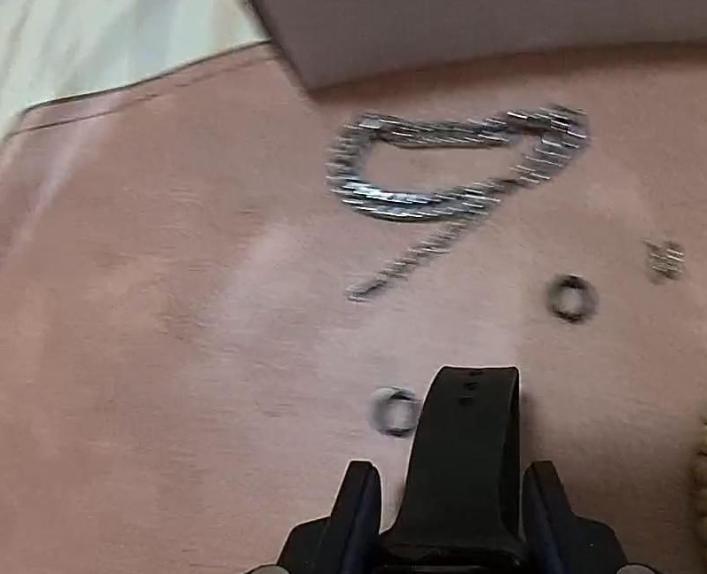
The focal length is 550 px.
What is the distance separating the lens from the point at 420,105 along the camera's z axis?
0.183 m

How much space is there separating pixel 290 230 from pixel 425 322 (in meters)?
0.055

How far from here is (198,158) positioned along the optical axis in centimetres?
19.8

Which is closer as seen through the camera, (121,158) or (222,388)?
(222,388)

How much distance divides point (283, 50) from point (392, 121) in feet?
0.153

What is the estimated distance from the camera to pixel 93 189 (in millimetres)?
208

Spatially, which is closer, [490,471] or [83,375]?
[490,471]

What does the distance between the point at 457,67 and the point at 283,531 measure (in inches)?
6.59

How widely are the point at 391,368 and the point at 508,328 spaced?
0.036 m

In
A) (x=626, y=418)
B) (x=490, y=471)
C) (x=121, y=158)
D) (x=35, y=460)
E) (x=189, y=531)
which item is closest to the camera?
(x=490, y=471)

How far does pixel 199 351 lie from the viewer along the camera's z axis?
0.574 feet

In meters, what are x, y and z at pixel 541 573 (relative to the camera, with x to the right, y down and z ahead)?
(0.032, 0.051, 0.082)

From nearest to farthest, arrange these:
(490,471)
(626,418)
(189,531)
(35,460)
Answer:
(490,471), (626,418), (189,531), (35,460)

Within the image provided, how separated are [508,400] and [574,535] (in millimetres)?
37

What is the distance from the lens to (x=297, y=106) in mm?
195

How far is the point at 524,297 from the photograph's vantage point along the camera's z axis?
0.509 feet

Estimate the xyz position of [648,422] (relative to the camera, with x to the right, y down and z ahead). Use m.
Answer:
(0.084, 0.039, 0.136)

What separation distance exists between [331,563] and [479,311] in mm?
96

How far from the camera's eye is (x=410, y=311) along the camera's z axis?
0.532ft

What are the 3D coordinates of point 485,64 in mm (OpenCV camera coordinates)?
(45, -82, 183)

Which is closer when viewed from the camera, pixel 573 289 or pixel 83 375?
pixel 573 289

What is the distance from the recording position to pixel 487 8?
0.161 meters

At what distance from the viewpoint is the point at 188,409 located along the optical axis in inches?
6.71
